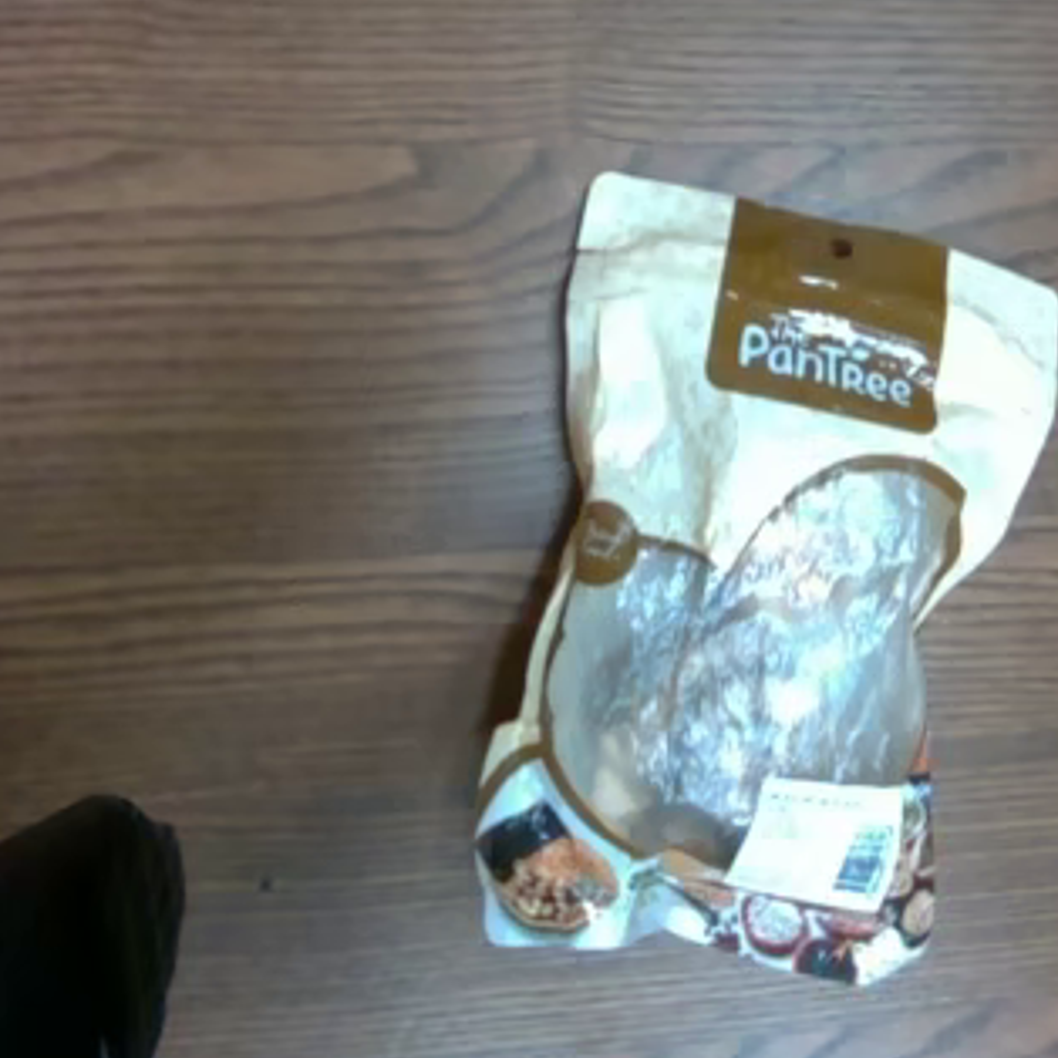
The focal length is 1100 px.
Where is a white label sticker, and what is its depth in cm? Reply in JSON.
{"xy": [823, 844], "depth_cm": 31.0}
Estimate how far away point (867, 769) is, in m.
0.315
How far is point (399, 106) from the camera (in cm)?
32.6
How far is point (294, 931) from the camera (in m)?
0.327
